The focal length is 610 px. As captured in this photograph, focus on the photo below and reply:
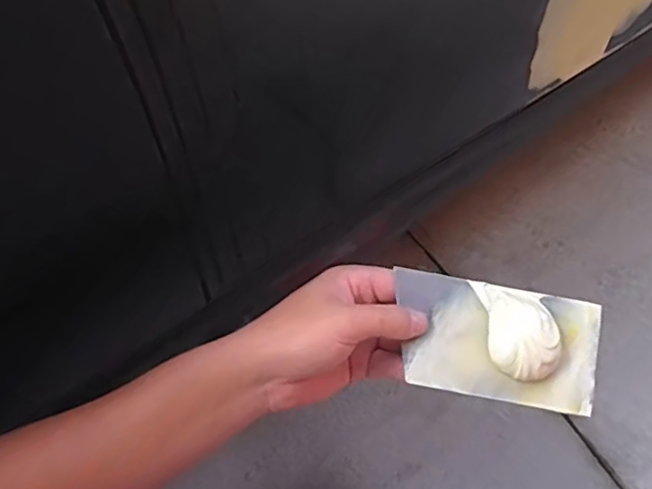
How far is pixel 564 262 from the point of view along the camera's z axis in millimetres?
1038

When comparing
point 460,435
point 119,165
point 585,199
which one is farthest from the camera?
point 585,199

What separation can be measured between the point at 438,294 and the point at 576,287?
0.690m

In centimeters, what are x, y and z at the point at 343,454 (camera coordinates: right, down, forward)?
(2.5, 30.3, 88.5)

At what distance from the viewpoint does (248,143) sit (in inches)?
21.30

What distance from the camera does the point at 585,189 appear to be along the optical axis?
3.636 feet

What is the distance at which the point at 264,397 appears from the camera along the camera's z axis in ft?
1.302

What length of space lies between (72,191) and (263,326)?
0.192 m

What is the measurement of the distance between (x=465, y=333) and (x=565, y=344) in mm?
65

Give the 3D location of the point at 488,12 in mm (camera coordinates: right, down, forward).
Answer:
(160, -229, 602)

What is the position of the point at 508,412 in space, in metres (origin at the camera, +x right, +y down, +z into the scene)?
(0.266, 0.244, 0.891)

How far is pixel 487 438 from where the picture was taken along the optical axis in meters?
0.881

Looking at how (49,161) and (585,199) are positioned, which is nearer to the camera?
(49,161)

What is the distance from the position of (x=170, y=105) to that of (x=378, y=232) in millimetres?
414

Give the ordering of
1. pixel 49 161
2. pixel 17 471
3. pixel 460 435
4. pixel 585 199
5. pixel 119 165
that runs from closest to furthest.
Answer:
pixel 17 471
pixel 49 161
pixel 119 165
pixel 460 435
pixel 585 199

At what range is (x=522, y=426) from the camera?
2.897 feet

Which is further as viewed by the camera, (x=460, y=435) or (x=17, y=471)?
(x=460, y=435)

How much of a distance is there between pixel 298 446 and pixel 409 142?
48.0cm

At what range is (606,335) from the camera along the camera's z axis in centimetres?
96.0

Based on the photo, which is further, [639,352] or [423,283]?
[639,352]

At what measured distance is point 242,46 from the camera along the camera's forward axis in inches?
18.08

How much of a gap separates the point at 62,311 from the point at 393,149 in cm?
36.8

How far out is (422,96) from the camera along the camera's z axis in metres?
0.636
